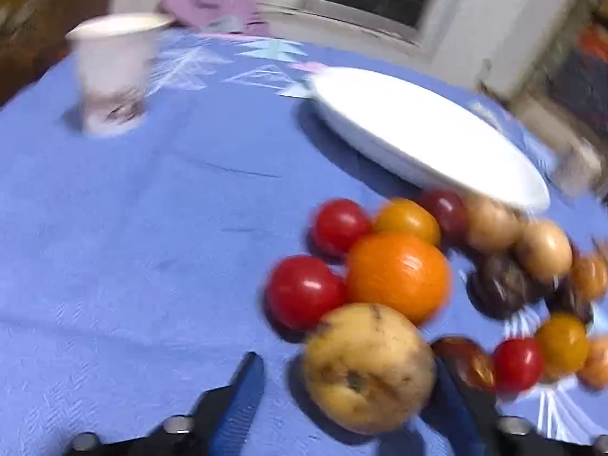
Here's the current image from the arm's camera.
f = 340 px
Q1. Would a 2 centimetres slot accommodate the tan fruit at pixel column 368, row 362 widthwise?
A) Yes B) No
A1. B

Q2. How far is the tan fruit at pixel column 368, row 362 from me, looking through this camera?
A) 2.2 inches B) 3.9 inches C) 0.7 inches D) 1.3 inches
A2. B

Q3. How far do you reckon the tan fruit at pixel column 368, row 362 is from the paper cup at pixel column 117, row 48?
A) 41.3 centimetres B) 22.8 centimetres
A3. B

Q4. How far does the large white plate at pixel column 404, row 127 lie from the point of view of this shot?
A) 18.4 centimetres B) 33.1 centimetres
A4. B

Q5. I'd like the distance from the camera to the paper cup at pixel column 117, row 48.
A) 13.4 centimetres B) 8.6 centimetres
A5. A

